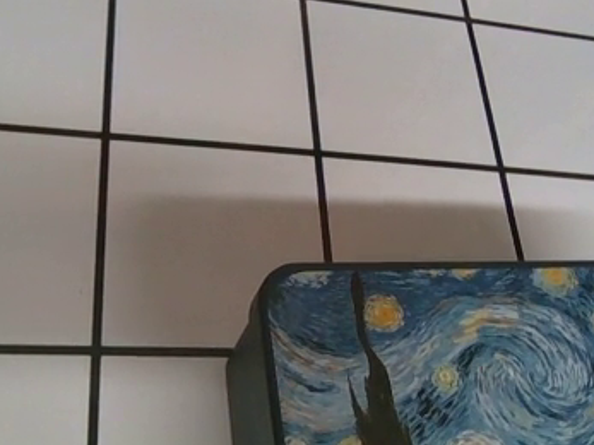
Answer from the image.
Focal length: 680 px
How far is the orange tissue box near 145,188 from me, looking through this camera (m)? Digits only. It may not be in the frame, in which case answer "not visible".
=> not visible
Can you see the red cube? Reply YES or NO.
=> NO.
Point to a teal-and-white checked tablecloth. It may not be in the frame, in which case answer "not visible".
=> not visible
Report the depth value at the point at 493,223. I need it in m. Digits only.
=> 0.34
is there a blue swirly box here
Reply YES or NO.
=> YES.
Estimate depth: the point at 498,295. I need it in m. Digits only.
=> 0.23
